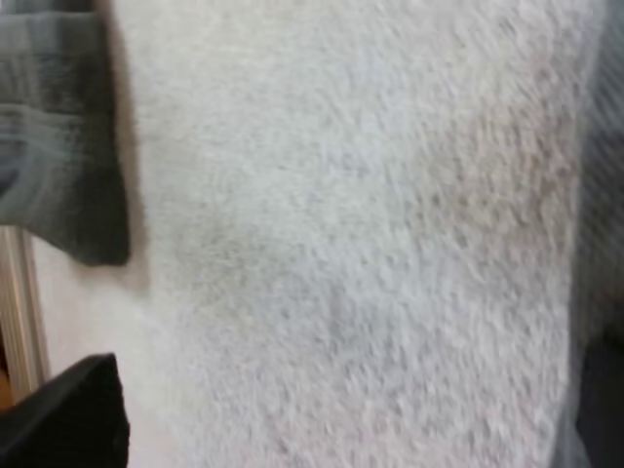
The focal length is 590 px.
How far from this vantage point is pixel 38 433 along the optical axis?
0.074 metres

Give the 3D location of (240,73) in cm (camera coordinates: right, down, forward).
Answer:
(-2.8, -6.1, 21.4)

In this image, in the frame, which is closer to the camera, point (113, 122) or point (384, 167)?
point (384, 167)

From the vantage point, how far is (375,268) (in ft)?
0.612

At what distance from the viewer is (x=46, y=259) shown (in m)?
0.440

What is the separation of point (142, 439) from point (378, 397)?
228 mm

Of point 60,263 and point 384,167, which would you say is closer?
point 384,167

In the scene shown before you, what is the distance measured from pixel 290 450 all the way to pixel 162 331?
10.6cm

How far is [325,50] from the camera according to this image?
0.591 ft

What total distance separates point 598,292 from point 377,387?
0.086 m

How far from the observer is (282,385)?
24.2 cm

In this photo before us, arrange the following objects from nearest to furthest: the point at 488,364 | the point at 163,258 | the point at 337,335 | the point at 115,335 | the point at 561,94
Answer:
1. the point at 561,94
2. the point at 488,364
3. the point at 337,335
4. the point at 163,258
5. the point at 115,335

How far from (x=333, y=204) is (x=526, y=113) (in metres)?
0.072

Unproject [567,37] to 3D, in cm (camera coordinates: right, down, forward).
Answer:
(5.3, -4.4, 12.7)

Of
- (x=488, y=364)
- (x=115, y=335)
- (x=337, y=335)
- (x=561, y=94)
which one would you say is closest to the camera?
(x=561, y=94)

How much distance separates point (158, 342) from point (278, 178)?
0.153m

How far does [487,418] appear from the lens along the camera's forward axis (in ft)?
0.550

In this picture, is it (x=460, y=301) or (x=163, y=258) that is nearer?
(x=460, y=301)

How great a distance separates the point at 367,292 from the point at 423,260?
0.091 ft

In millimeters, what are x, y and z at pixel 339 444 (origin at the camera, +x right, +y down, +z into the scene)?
(8, 75, 222)

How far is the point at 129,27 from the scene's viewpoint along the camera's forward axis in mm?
265

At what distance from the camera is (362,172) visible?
18.1 centimetres

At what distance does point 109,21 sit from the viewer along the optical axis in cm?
27.8
